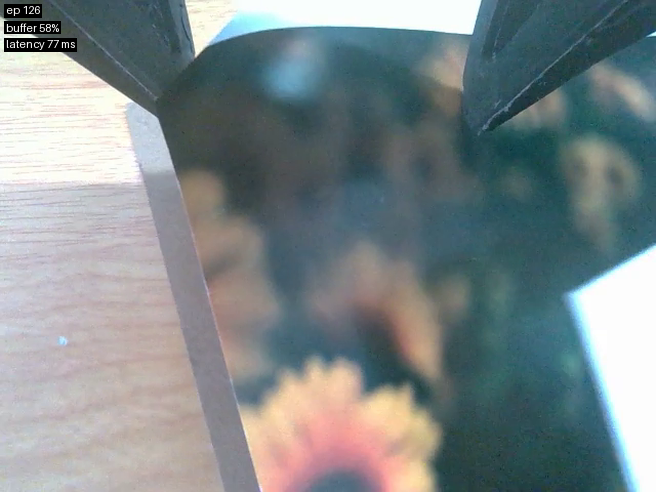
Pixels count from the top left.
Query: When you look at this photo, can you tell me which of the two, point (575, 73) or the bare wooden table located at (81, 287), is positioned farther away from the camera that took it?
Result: The bare wooden table located at (81, 287).
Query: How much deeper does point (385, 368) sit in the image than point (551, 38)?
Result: Approx. 3.3 centimeters.
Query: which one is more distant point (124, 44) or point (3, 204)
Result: Point (3, 204).
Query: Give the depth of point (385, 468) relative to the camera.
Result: Approx. 8.9 centimeters.
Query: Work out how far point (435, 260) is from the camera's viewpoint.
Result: Approx. 10.0 centimeters.
